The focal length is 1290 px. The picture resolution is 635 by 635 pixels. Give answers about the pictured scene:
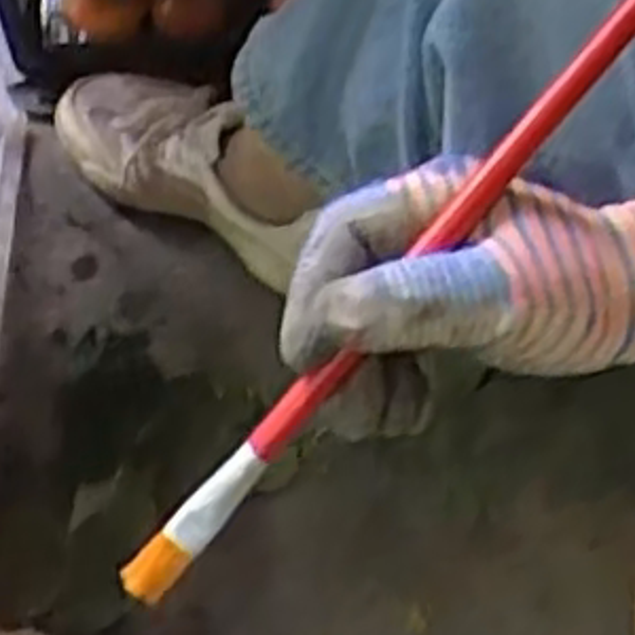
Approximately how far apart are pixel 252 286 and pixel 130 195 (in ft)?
0.335

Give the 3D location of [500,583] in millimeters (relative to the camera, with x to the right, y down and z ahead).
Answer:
(109, 159, 783)

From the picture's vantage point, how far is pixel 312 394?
1.281 ft

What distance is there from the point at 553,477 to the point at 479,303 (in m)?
0.450

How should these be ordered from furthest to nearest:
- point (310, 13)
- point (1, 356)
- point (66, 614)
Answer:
point (1, 356), point (66, 614), point (310, 13)

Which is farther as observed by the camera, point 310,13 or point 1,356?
point 1,356

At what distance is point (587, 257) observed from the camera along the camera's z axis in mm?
387

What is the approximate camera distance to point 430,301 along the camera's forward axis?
0.370m

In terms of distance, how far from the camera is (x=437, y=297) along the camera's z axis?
1.213 ft

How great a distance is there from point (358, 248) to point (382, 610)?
43.0cm

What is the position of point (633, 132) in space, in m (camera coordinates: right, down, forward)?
(0.114, -0.067, 0.478)

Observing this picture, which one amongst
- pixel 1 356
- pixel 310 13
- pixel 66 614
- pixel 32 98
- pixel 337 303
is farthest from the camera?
pixel 32 98

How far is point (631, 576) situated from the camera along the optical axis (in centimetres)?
78.5

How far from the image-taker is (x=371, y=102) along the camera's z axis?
1.984 ft

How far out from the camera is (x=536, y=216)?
1.272 feet

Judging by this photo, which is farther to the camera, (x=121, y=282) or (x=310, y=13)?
(x=121, y=282)

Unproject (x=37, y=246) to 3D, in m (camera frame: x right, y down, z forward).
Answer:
(-0.187, -0.047, 0.855)

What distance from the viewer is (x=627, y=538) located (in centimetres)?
79.2

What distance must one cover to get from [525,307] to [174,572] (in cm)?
13.3

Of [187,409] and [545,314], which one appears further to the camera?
[187,409]

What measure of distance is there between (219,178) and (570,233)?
432 mm

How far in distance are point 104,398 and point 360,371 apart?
464mm

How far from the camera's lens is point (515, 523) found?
794 mm
